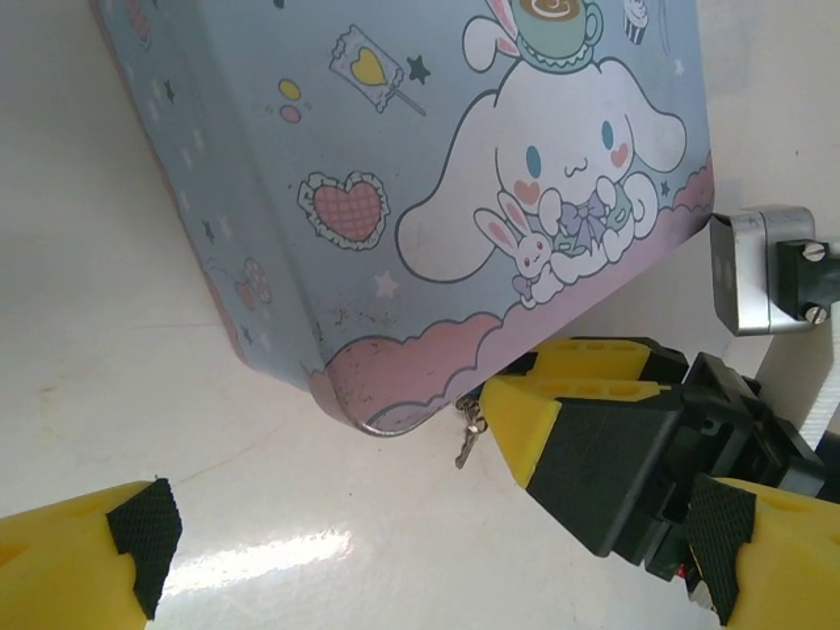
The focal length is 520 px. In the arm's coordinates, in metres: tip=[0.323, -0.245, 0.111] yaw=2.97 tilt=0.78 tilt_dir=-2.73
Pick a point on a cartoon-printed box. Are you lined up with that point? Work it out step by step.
Cartoon-printed box: pixel (412, 184)
Spot straight below the gripper: (244, 413)
Offset right in the image ≈ 0.011 m
Offset up in the image ≈ 0.061 m
Image right, in the arm's axes = (cos(yaw), sin(yaw)) = (cos(2.97), sin(2.97)) = (-0.985, 0.171)
Image up, in the arm's axes = (-sin(yaw), cos(yaw)) = (-0.171, -0.985)
Move = offset right × image right + offset up × image up = 0.011 × (-0.985, 0.171) + 0.061 × (-0.171, -0.985) = (-0.021, -0.058) m
Goal = tip + move = (0.323, -0.245) + (-0.021, -0.058) = (0.302, -0.303) m
Length of the move = √((-0.021)² + (-0.058)²) = 0.062 m
Lined up (within 0.02 m)? 0.062 ≥ 0.02, so no
